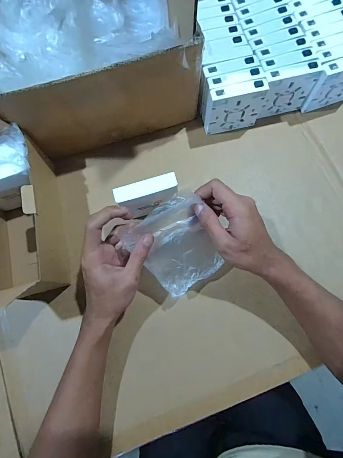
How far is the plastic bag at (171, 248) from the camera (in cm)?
35.6
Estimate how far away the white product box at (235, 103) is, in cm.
42.7
